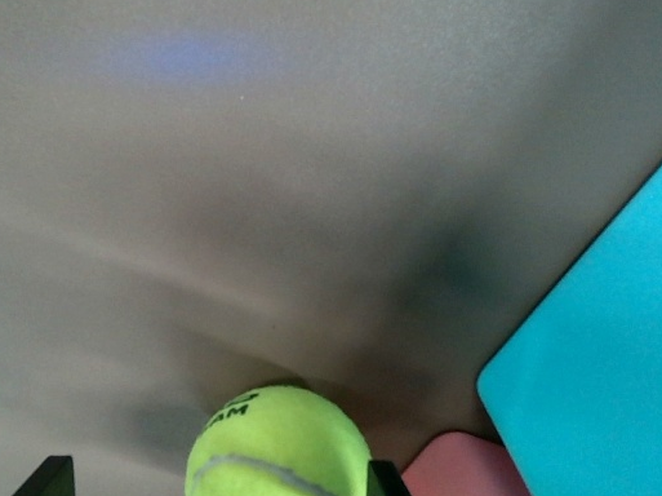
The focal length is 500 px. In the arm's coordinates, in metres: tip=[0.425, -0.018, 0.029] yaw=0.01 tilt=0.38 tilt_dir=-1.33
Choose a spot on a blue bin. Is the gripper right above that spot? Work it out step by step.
Blue bin: at (603, 403)
Where the gripper would land: (224, 469)
Gap right in the image ~ 0.110 m
Gap up in the image ~ 0.032 m
Image right, in the arm's axes = (cos(yaw), sin(yaw)) = (cos(0.01), sin(0.01)) = (1.000, 0.010)
Image up, in the arm's axes = (-sin(yaw), cos(yaw)) = (-0.010, 1.000)
Move = gap right * image right + gap up * image up = 0.110 * (1.000, 0.010) + 0.032 * (-0.010, 1.000) = (0.110, 0.033) m
New position = tip + move = (0.425, -0.018) + (0.110, 0.033) = (0.535, 0.015) m
Length of the move = sqrt(0.110**2 + 0.033**2) = 0.115 m
Lined up (within 0.02 m)? 0.115 >= 0.02, so no
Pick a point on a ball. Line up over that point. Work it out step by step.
Ball: at (280, 486)
Where the gripper would land: (224, 469)
Gap right in the image ~ 0.017 m
Gap up in the image ~ 0.005 m (measured parallel to the ground, though from here the point appears below the landing spot)
Image right, in the arm's axes = (cos(yaw), sin(yaw)) = (cos(0.01), sin(0.01)) = (1.000, 0.010)
Image up, in the arm's axes = (-sin(yaw), cos(yaw)) = (-0.010, 1.000)
Move = gap right * image right + gap up * image up = 0.017 * (1.000, 0.010) + 0.005 * (-0.010, 1.000) = (0.017, 0.005) m
New position = tip + move = (0.425, -0.018) + (0.017, 0.005) = (0.442, -0.013) m
Length of the move = sqrt(0.017**2 + 0.005**2) = 0.018 m
Already lined up (within 0.02 m)? 0.018 < 0.02, so yes
